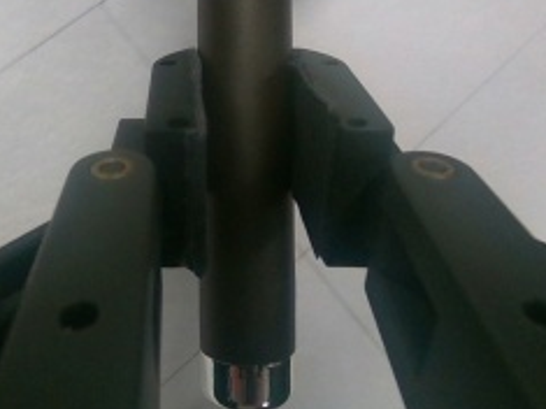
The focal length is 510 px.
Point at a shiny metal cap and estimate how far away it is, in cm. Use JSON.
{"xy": [247, 386], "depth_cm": 10.2}
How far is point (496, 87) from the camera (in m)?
0.163
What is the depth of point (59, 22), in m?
0.143
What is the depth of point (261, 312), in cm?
10.1
